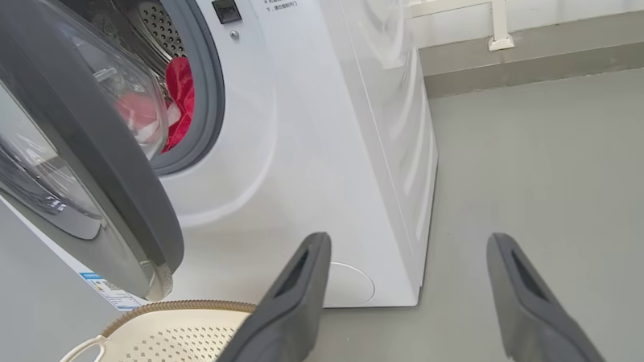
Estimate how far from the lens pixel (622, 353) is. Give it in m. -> 0.420 m
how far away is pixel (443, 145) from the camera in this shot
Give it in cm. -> 91.1 cm
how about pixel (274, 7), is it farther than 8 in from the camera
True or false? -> true
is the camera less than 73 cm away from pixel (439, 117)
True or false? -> false
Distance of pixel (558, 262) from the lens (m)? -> 0.553 m
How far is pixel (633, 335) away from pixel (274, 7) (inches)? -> 21.9 in
